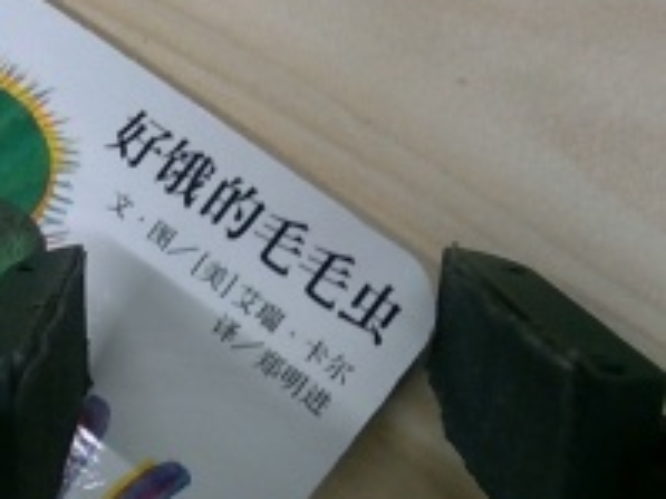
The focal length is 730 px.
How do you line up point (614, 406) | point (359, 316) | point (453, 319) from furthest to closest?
1. point (359, 316)
2. point (453, 319)
3. point (614, 406)

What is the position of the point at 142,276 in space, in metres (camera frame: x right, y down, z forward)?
(-0.032, 0.005, 0.120)

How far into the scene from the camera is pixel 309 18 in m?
0.13

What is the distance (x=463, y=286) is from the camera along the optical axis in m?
0.09

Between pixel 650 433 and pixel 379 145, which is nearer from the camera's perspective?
pixel 650 433

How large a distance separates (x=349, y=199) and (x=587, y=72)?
42 millimetres

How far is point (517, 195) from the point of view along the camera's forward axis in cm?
12.0

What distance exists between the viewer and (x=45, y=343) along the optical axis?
0.234 ft

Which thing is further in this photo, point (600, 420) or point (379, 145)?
point (379, 145)

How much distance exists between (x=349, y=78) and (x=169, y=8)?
0.04m

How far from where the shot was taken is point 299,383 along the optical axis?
0.379ft

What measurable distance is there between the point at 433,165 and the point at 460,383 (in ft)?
0.13

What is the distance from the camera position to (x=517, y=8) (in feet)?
0.41

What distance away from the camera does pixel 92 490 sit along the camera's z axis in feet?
0.37

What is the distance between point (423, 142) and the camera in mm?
122

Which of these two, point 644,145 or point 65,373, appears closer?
point 65,373

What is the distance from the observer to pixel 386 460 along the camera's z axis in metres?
0.11

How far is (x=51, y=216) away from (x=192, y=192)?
0.03 m

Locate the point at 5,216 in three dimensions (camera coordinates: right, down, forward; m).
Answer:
(-0.059, -0.006, 0.124)

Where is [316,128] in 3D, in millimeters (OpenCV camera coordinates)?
(-3, -20, 124)

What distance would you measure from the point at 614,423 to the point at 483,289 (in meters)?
0.02

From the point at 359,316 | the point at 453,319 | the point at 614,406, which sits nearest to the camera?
the point at 614,406

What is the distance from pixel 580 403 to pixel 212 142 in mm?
75
